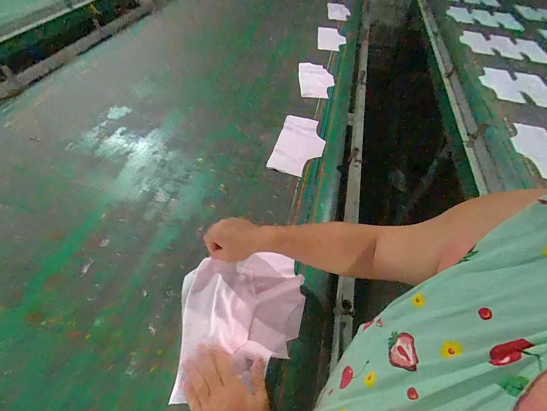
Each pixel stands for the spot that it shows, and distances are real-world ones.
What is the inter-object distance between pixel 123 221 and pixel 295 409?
1.843 ft

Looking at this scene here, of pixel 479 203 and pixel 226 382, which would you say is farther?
pixel 226 382

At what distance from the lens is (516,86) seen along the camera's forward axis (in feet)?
4.42

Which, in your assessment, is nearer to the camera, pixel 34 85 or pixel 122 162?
pixel 122 162

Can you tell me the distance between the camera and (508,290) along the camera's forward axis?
0.715 ft

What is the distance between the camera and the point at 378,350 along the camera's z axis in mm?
314

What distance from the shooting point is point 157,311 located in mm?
533

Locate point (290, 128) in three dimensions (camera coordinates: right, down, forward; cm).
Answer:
(5.9, -26.4, 89.6)

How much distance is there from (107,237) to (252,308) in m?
0.39

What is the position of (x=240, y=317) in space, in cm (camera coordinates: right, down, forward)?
(-6.7, 22.5, 52.5)

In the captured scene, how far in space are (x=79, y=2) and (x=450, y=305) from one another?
2018mm

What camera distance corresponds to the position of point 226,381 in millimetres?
446

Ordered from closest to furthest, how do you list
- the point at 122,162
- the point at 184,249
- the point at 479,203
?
the point at 479,203
the point at 184,249
the point at 122,162

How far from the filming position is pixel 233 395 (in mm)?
431

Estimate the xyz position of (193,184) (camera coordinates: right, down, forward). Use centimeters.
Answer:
(-23.1, -5.9, 75.5)

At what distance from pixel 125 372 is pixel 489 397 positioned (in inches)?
20.86

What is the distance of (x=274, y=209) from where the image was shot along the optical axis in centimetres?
71.7

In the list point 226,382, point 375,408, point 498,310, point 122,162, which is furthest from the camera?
point 122,162

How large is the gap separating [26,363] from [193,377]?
32.7 cm

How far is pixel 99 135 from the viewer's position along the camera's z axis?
0.86 metres

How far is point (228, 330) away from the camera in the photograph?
50.6cm

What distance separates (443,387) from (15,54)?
1585 mm
